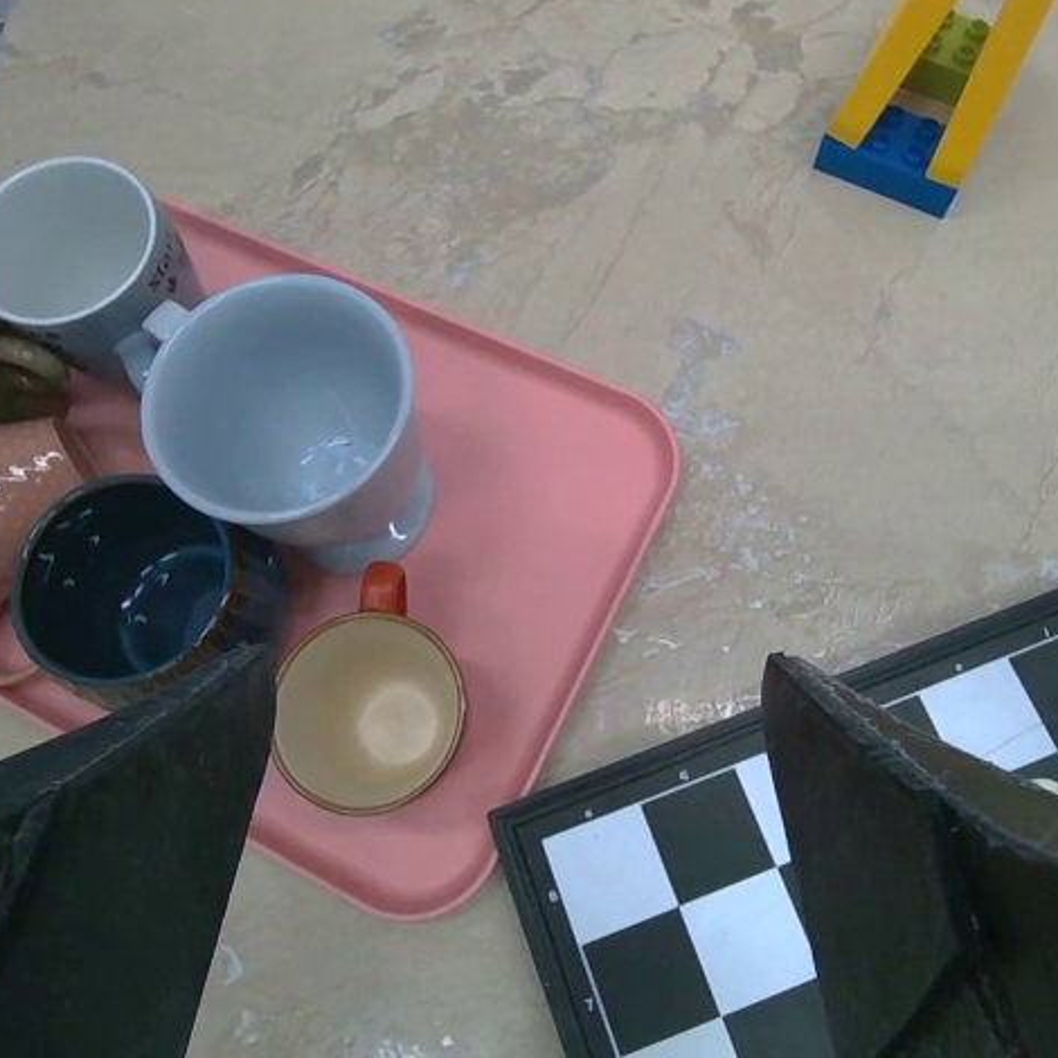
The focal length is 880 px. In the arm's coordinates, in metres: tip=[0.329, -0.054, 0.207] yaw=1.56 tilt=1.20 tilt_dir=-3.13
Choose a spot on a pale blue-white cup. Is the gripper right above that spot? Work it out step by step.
Pale blue-white cup: pixel (278, 388)
Going straight down, the gripper lands at: (572, 768)
Offset right in the picture ≈ -0.102 m
Offset up in the picture ≈ 0.127 m
Picture right, in the arm's axes = (cos(yaw), sin(yaw)) = (cos(1.56), sin(1.56)) = (0.011, 1.000)
Picture up, in the arm's axes = (-sin(yaw), cos(yaw)) = (-1.000, 0.011)
Move = offset right × picture right + offset up × picture up = -0.102 × (0.011, 1.000) + 0.127 × (-1.000, 0.011) = (-0.128, -0.101) m
Goal = tip + move = (0.329, -0.054) + (-0.128, -0.101) = (0.201, -0.155) m
Length of the move = √((-0.128)² + (-0.101)²) = 0.163 m
Lined up (within 0.02 m)? 0.163 ≥ 0.02, so no
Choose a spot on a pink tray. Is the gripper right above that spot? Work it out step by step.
Pink tray: pixel (554, 462)
Going straight down, the gripper lands at: (572, 768)
Offset right in the picture ≈ -0.006 m
Offset up in the picture ≈ 0.122 m
Picture right, in the arm's axes = (cos(yaw), sin(yaw)) = (cos(1.56), sin(1.56)) = (0.011, 1.000)
Picture up, in the arm's axes = (-sin(yaw), cos(yaw)) = (-1.000, 0.011)
Move = offset right × picture right + offset up × picture up = -0.006 × (0.011, 1.000) + 0.122 × (-1.000, 0.011) = (-0.122, -0.005) m
Goal = tip + move = (0.329, -0.054) + (-0.122, -0.005) = (0.207, -0.059) m
Length of the move = √((-0.122)² + (-0.005)²) = 0.122 m
Lined up (within 0.02 m)? 0.122 ≥ 0.02, so no
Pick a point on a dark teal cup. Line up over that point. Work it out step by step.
Dark teal cup: pixel (138, 586)
Going straight down, the gripper lands at: (572, 768)
Offset right in the picture ≈ -0.171 m
Offset up in the picture ≈ 0.068 m
Picture right, in the arm's axes = (cos(yaw), sin(yaw)) = (cos(1.56), sin(1.56)) = (0.011, 1.000)
Picture up, in the arm's axes = (-sin(yaw), cos(yaw)) = (-1.000, 0.011)
Move = offset right × picture right + offset up × picture up = -0.171 × (0.011, 1.000) + 0.068 × (-1.000, 0.011) = (-0.070, -0.170) m
Goal = tip + move = (0.329, -0.054) + (-0.070, -0.170) = (0.259, -0.224) m
Length of the move = √((-0.070)² + (-0.170)²) = 0.184 m
Lined up before moving (within 0.02 m)? 0.184 ≥ 0.02, so no
